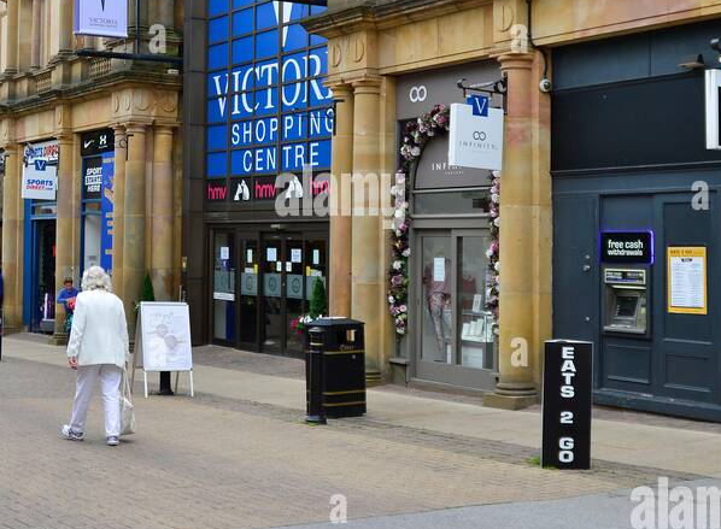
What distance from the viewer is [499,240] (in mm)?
16940

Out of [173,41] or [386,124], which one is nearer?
[386,124]

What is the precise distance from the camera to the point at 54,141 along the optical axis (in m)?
32.1

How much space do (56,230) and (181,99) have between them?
6.59 metres

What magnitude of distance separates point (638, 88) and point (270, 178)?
11.8m

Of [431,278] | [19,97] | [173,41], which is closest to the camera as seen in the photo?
[431,278]

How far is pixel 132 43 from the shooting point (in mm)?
28612

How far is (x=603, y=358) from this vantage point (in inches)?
624

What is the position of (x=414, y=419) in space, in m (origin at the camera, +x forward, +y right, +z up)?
(15.20, 0.68, -1.97)

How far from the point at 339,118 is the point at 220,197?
27.3ft

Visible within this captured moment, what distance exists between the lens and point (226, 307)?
27.4 meters

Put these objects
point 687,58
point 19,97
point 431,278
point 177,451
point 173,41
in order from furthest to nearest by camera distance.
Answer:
1. point 19,97
2. point 173,41
3. point 431,278
4. point 687,58
5. point 177,451

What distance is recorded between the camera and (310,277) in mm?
24193

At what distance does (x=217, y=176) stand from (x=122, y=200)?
99.5 inches

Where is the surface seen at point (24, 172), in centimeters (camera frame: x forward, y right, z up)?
(3052, -863, 236)

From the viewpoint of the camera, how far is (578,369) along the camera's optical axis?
11203 millimetres

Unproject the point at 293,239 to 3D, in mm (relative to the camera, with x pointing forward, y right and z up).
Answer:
(24960, -1403, 531)

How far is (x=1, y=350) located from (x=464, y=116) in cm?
1408

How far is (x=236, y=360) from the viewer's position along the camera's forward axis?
24.4 m

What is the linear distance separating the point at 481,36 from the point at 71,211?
55.3 ft

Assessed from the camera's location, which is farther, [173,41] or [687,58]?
[173,41]

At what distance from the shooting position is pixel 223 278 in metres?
27.5
